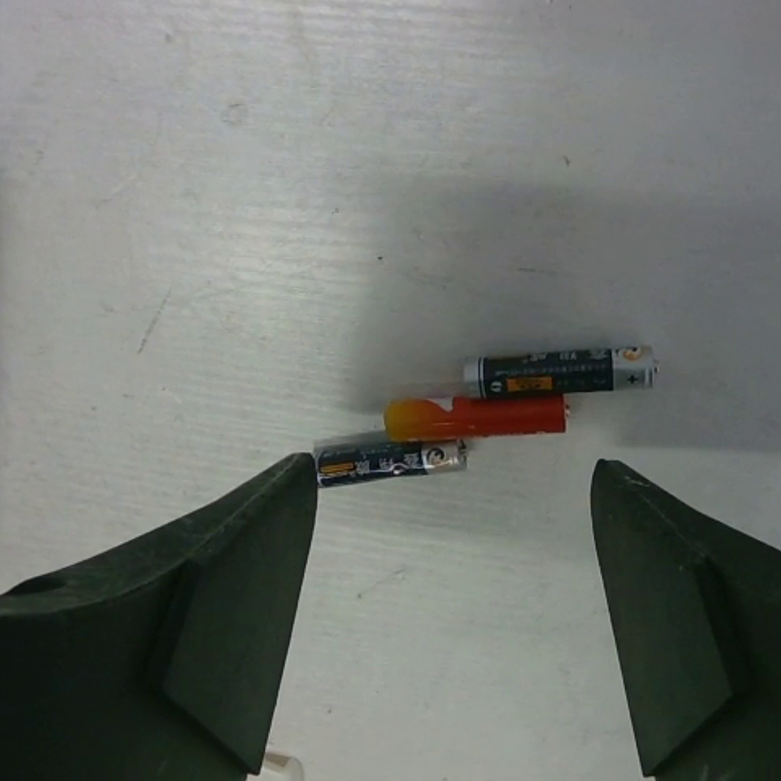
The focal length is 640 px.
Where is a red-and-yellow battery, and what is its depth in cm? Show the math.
Pixel: (410, 418)
Opposite edges: (384, 420), (566, 414)
Size in pixels = √((566 − 384)² + (420 − 414)²) = 182 px
Physical size ≈ 4.3 cm
Distance from the camera = focal length × physical size ÷ size in pixels = 640 × 4.3 ÷ 182 = 15.1 cm
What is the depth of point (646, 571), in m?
0.10
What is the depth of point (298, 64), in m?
0.12
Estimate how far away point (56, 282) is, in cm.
15.4
